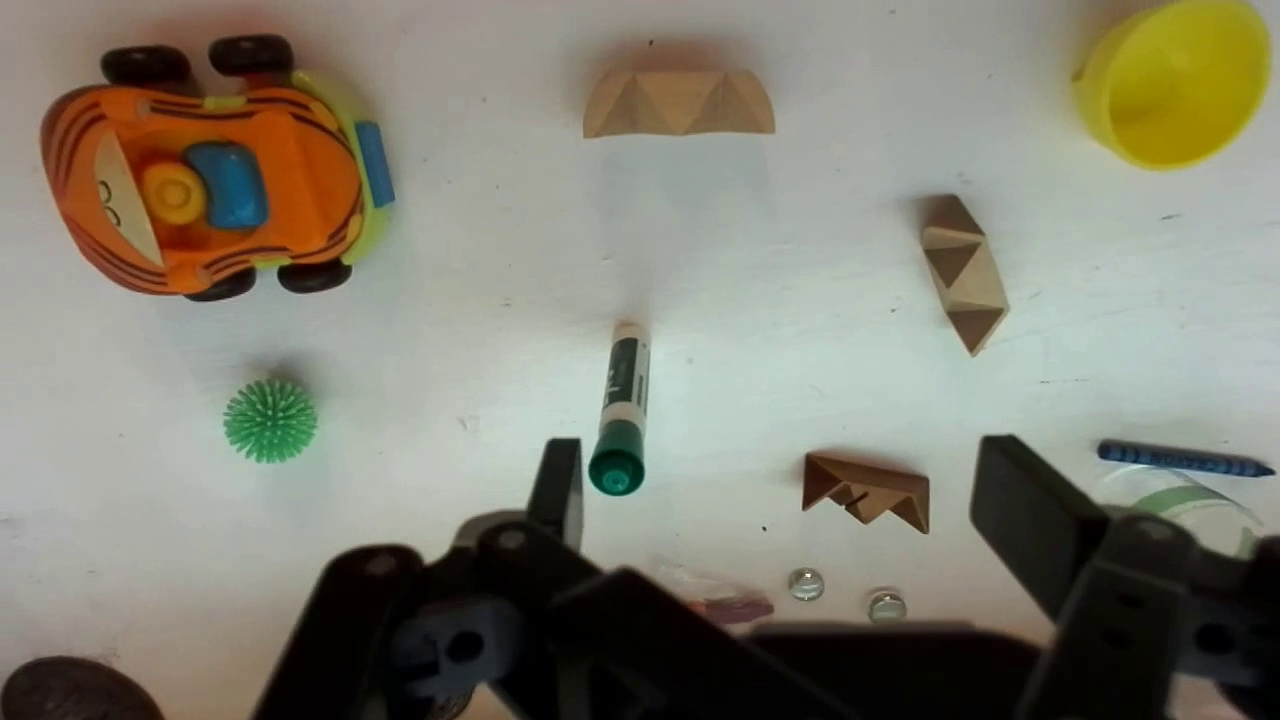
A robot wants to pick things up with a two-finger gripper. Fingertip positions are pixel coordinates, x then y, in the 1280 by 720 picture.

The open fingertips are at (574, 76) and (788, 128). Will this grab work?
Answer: Yes

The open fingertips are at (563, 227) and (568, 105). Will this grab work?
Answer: No

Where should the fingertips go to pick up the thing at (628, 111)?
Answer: [[678, 159], [679, 41]]

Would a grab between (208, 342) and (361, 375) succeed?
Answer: No

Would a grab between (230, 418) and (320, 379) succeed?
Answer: Yes

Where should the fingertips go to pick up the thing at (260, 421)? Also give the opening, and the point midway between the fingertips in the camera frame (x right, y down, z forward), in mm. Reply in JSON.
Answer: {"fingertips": [[235, 365], [333, 450]], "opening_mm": 58, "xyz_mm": [-169, 21, 345]}

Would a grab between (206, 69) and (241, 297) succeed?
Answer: Yes

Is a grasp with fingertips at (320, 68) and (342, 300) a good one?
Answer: Yes

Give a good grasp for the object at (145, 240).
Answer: [[179, 56], [269, 288]]

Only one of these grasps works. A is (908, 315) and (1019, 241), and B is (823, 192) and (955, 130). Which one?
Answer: A

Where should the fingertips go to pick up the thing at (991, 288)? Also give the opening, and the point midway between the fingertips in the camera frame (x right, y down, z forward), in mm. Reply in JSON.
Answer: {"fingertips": [[910, 300], [1012, 257]], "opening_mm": 44, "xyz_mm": [135, -37, 315]}

